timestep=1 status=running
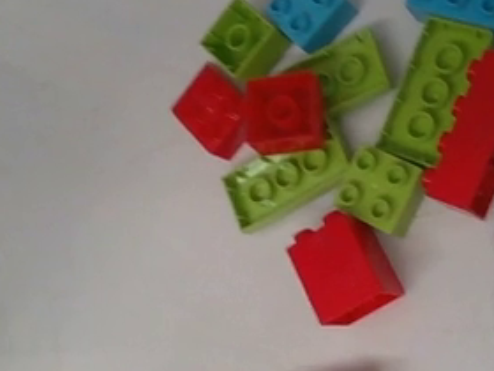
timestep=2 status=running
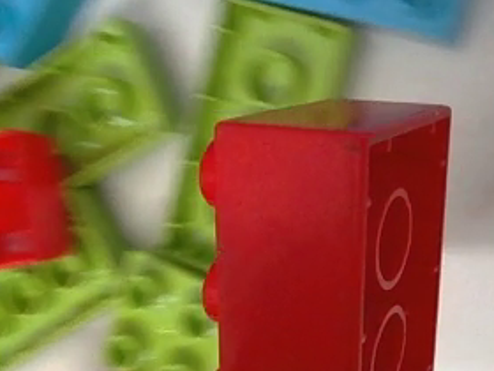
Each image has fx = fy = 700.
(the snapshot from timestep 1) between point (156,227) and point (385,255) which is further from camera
Point (156,227)
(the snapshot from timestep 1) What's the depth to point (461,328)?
29.1 cm
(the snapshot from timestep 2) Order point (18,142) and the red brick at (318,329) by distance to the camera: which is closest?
The red brick at (318,329)
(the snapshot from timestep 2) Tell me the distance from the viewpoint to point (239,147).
7.9 cm
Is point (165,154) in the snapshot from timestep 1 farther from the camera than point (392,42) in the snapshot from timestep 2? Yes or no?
Yes
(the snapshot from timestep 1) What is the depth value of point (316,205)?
33.6 cm
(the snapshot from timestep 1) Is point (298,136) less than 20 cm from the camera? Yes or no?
No
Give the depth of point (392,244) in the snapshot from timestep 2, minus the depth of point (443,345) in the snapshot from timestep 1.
-20.7 cm
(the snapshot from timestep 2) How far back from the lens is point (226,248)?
8.2 cm
